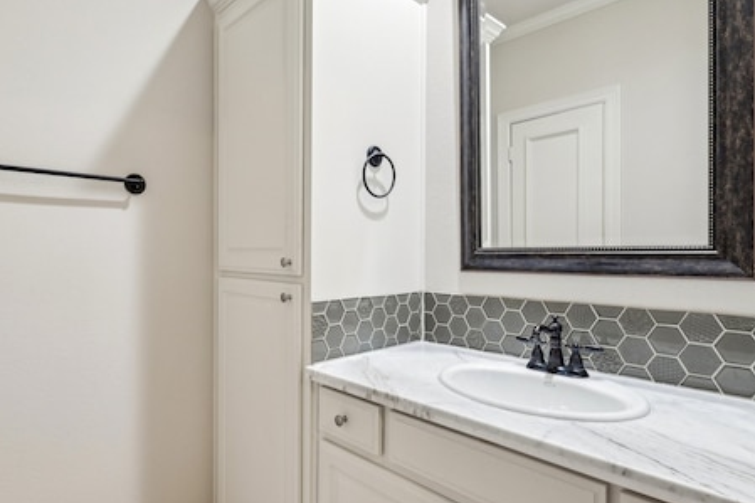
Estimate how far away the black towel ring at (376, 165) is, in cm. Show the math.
Edge pixels: (378, 145), (378, 199)
True size ≈ 17.6 cm
Apparent size = 199 - 145 = 54 px
Focal length ≈ 440 px
Depth = focal length × true size / apparent size = 440 × 17.6 / 54 = 143.4 cm
